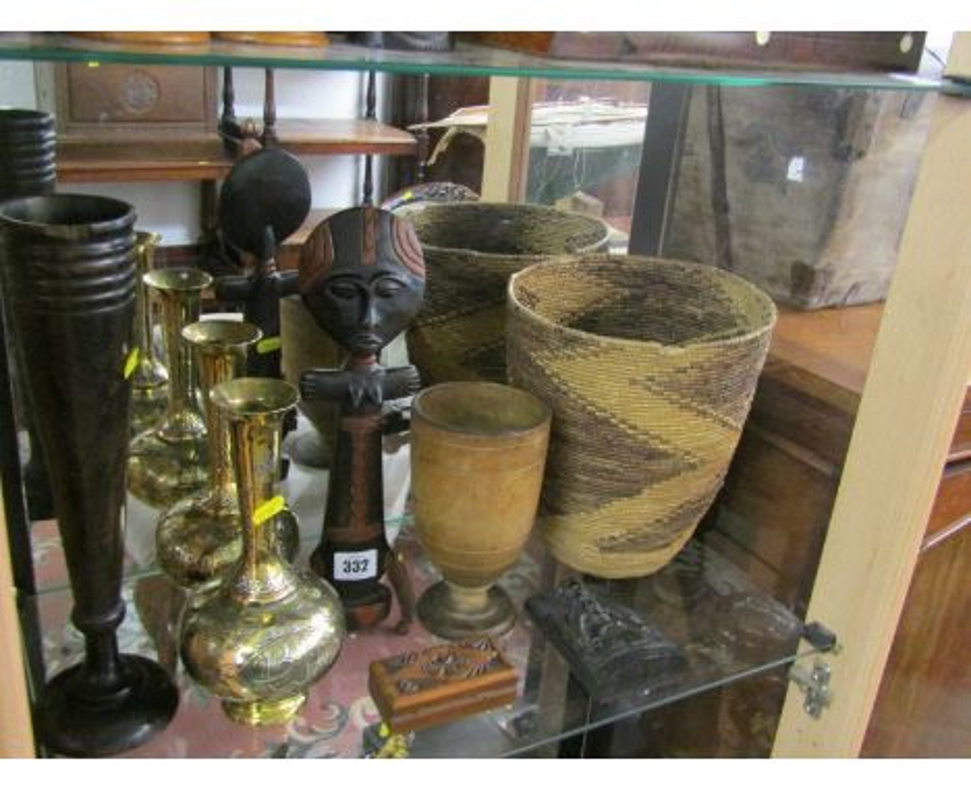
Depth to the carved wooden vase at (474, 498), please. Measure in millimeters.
1003 millimetres.
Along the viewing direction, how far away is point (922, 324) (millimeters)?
1035 millimetres.
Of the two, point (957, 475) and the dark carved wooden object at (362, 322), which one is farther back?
Point (957, 475).
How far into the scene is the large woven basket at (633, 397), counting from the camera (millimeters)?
993 millimetres.
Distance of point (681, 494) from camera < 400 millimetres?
No.
